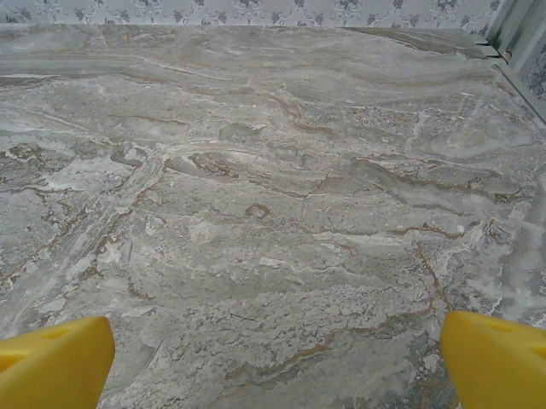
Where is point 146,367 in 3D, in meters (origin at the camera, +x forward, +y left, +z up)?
(0.149, 0.058, -0.073)

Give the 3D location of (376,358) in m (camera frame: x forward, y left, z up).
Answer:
(0.153, -0.047, -0.071)

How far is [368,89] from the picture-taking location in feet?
0.961

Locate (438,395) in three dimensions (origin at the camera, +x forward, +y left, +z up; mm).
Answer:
(144, -72, -83)

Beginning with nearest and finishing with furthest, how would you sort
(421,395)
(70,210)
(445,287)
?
(421,395) → (445,287) → (70,210)

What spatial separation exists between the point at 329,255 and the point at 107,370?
4.88 inches

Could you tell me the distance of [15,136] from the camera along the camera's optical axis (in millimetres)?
245

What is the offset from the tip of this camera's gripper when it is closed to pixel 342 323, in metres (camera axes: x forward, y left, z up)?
(0.070, -0.033, -0.023)

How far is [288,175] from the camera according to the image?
22.5cm

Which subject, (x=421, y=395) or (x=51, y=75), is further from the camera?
(x=51, y=75)

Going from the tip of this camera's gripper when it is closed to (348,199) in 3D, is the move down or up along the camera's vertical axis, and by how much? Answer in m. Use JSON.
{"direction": "up", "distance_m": 0.039}

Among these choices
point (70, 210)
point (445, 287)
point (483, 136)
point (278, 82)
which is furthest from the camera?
point (278, 82)

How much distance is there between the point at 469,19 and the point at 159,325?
1.540 ft

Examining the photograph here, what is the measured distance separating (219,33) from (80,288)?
0.296m

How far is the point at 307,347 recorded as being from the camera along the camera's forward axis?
0.156 m

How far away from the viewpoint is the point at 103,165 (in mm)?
228

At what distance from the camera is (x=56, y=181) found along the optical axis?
21.8 cm

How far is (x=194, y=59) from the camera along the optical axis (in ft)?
1.055

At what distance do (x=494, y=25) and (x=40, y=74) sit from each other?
49.9cm

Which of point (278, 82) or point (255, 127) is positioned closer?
point (255, 127)

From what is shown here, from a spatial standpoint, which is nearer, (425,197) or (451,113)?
(425,197)

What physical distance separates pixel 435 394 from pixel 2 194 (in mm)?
268

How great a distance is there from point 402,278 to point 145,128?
20.8 cm

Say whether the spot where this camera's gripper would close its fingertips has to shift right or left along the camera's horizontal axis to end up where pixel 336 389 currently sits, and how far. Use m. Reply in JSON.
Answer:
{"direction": "right", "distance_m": 0.026}

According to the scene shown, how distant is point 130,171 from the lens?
0.225 metres

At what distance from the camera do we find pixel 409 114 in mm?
270

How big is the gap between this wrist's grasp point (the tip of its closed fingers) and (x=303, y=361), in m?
0.070
